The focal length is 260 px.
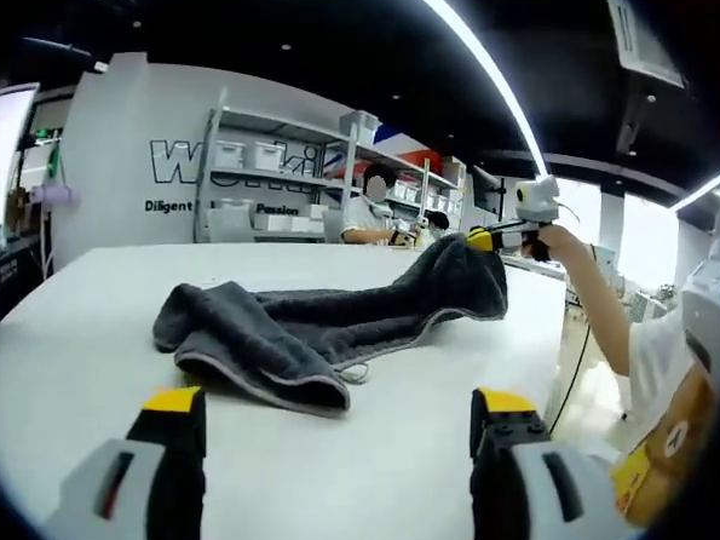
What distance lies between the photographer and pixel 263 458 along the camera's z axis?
13.4 centimetres

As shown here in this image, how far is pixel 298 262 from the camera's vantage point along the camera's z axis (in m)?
0.824

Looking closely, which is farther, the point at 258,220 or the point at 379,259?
the point at 258,220

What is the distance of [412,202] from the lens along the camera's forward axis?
3.775 metres

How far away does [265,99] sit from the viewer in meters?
2.344

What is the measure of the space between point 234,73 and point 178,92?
69.0 cm

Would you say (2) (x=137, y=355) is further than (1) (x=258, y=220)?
No

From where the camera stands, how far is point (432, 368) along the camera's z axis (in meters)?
0.289

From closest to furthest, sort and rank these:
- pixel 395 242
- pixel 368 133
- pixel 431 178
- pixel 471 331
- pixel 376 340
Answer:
1. pixel 376 340
2. pixel 471 331
3. pixel 395 242
4. pixel 368 133
5. pixel 431 178

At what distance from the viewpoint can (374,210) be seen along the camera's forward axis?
1.829 m

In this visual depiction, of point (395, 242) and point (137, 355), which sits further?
point (395, 242)

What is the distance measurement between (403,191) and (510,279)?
9.446 feet

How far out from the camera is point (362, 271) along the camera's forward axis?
0.796 meters

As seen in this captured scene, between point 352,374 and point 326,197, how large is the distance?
3.096 meters

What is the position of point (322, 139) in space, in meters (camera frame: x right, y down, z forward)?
(-0.421, -1.503, 2.667)

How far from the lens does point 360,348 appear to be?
305mm

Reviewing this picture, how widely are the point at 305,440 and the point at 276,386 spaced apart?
0.061 meters

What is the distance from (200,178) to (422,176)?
326.6 centimetres

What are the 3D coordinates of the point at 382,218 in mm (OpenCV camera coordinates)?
(169, -377, 1851)

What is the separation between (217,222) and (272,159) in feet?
2.978

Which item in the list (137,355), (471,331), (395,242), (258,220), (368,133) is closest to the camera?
(137,355)

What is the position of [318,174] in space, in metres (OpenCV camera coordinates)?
(-0.516, -1.211, 3.079)

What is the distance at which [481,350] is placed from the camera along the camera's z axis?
1.137 feet
